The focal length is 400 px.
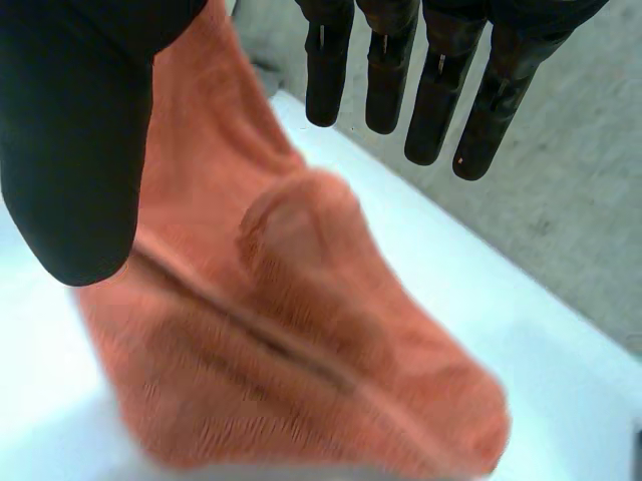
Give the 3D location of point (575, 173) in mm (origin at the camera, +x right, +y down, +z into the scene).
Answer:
(377, -93, 574)

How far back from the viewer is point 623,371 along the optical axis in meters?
0.46

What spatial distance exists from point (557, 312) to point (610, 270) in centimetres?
14.0

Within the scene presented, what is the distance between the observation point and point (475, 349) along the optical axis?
335 mm

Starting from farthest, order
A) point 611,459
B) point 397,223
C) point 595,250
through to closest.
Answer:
point 595,250 > point 397,223 > point 611,459

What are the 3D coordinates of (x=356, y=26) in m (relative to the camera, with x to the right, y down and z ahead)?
(0.072, -0.391, 0.729)

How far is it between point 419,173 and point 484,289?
12.35 inches

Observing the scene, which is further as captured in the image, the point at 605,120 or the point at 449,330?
the point at 605,120

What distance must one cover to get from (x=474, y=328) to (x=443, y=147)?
15.72 inches

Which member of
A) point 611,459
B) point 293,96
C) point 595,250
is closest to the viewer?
point 611,459

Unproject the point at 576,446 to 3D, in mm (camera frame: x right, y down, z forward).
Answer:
(193, 157, 293)

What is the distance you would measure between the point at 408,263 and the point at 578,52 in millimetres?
420

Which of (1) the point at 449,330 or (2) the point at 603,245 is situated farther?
(2) the point at 603,245

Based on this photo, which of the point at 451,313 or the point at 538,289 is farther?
the point at 538,289

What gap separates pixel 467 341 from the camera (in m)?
0.34

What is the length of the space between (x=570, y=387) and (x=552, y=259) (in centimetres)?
29.9

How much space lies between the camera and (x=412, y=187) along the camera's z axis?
650 mm

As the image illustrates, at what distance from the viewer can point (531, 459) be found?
25.9cm

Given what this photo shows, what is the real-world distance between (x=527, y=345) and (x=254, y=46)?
0.80 meters

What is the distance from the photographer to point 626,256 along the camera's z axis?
555 mm

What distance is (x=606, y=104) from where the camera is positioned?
1.772ft

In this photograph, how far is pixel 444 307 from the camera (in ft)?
1.21

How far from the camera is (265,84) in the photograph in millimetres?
695
